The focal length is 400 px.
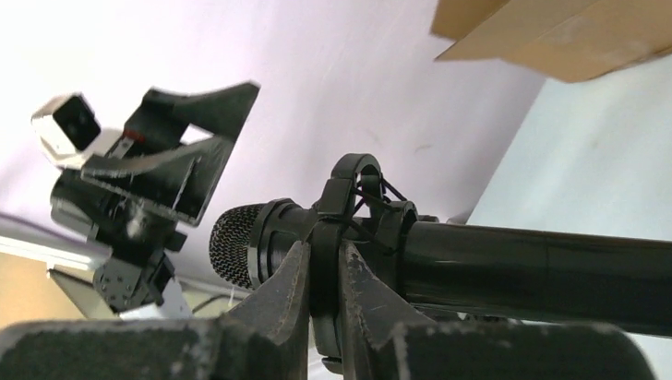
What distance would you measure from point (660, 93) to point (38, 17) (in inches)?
33.33

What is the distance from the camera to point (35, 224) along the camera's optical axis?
0.76 metres

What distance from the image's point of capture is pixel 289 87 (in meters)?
0.68

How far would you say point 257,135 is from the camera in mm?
717

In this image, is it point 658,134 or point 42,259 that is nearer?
point 658,134

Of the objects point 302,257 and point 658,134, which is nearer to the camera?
point 302,257

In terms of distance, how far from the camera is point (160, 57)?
64.6 cm

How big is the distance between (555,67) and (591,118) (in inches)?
3.20

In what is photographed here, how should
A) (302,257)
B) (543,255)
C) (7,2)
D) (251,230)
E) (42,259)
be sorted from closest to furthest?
(302,257), (543,255), (251,230), (7,2), (42,259)

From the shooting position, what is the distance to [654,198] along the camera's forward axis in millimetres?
410

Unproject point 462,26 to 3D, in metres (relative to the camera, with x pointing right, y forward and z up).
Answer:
(0.167, 0.536, 0.218)

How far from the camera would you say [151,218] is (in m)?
0.40

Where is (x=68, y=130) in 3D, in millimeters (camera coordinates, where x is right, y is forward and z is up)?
(-231, 337, 52)

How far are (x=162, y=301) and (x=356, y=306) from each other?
0.43 m

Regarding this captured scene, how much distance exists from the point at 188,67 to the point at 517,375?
2.335 ft

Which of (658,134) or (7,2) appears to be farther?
(7,2)

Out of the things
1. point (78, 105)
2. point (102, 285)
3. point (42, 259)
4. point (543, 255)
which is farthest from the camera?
point (42, 259)

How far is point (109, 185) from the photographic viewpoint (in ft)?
1.03

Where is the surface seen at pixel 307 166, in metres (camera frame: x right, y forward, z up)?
(-0.053, 0.750, 0.044)

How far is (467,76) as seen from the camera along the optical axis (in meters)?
0.69

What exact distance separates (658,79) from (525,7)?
19.7cm

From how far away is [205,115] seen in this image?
0.40 m

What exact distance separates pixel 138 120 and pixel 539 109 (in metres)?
0.57
